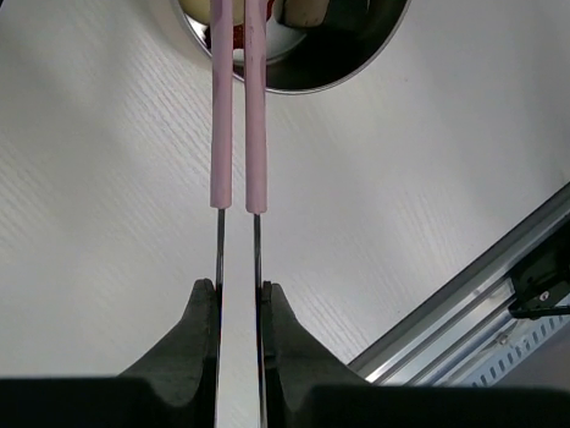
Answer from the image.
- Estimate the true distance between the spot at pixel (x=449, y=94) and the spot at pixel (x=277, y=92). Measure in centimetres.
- 16.8 centimetres
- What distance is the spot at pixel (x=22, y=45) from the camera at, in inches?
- 8.4 inches
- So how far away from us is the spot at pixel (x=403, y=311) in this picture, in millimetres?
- 386 millimetres
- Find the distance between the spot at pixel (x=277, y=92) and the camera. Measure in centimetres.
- 20.6 centimetres
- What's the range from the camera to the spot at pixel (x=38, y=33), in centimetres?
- 21.4 centimetres
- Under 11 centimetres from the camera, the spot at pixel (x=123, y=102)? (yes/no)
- No
